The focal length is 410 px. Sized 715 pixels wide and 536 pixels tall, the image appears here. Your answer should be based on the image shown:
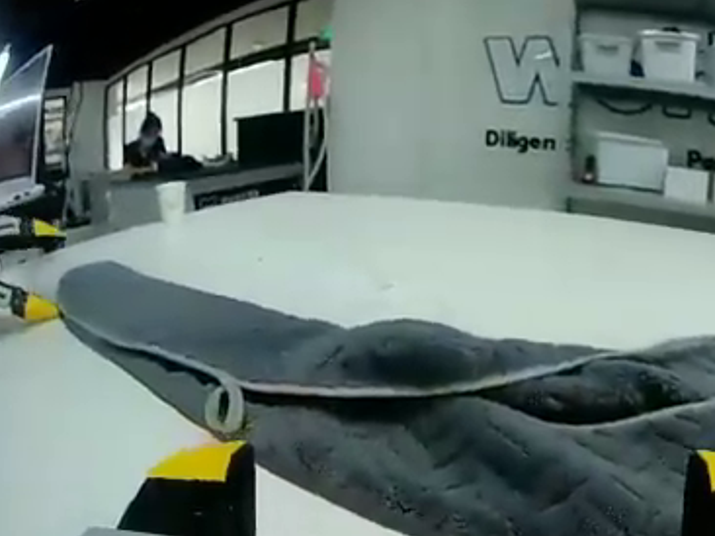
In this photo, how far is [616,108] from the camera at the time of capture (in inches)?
77.91

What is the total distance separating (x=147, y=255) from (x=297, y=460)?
555 millimetres

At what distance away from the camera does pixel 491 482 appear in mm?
158

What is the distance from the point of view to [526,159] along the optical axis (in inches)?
93.93

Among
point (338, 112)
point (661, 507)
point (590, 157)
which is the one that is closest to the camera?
point (661, 507)

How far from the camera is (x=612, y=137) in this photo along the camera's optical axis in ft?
5.66

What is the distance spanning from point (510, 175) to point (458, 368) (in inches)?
99.41

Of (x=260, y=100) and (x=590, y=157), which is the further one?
(x=260, y=100)

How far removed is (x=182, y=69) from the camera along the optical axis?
4.80 metres

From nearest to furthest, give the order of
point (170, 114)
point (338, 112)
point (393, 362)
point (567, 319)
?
point (393, 362) < point (567, 319) < point (338, 112) < point (170, 114)

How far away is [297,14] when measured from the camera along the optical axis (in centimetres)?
361.4

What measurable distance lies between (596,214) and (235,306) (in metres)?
2.37

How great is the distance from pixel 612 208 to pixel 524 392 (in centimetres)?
237.6

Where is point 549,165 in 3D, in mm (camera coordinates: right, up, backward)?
(1170, 649, -2307)

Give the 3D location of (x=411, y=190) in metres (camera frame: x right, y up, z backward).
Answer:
(0.364, 0.535, -2.821)

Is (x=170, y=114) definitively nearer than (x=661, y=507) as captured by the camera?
No

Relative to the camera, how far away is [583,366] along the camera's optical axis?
0.21m

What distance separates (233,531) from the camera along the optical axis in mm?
80

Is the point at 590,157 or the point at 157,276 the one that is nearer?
the point at 157,276

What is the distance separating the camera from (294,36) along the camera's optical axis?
12.138ft

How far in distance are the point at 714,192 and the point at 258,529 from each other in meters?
2.34

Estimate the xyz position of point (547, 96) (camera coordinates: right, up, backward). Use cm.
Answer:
(112.9, 107.6, -220.1)

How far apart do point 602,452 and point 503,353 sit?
79mm
